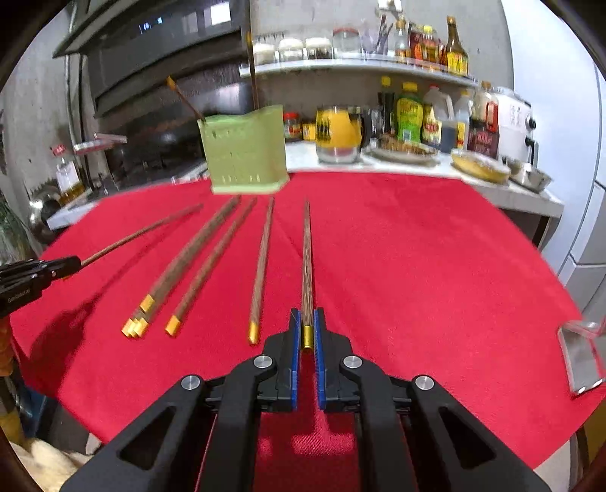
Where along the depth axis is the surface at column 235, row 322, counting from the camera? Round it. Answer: ~17 cm
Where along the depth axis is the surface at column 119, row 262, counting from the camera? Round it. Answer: ~24 cm
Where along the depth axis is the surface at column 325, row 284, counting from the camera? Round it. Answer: ~19 cm
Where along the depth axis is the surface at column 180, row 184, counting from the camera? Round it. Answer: ~47 cm
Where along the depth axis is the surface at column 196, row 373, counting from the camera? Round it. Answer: ~13 cm
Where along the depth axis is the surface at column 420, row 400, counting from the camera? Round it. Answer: ~5 cm
